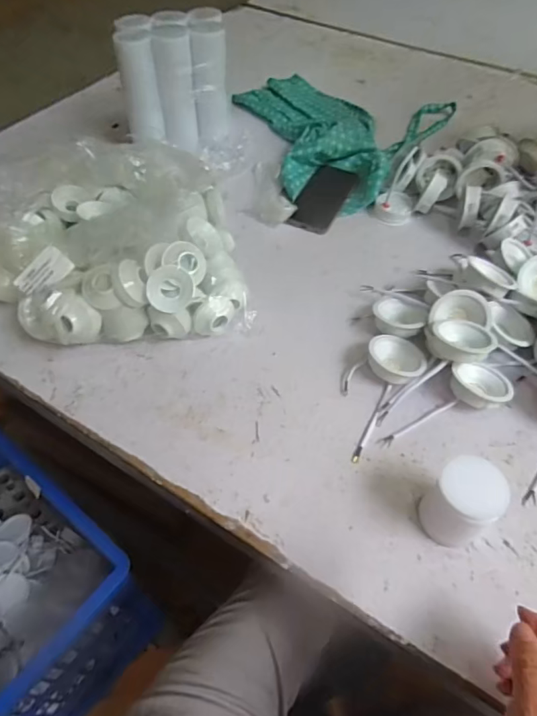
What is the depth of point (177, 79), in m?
0.822
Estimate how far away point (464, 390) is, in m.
0.540
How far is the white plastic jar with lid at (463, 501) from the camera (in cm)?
45.7
